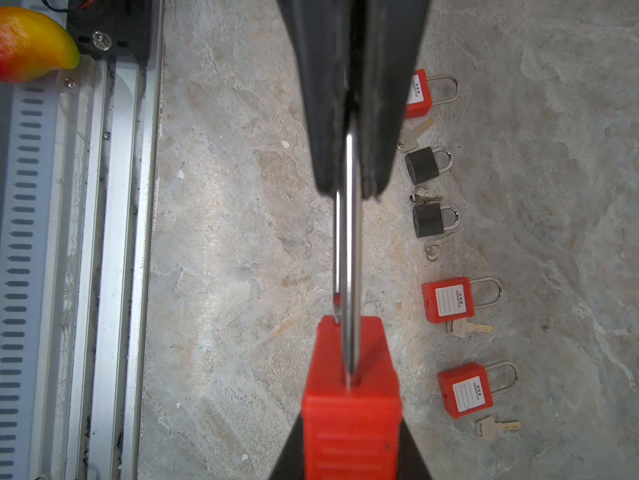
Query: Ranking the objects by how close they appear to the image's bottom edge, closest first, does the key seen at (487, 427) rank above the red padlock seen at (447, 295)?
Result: Yes
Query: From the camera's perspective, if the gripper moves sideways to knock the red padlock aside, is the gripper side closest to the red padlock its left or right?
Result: Right
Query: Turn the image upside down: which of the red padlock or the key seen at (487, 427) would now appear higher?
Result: The key
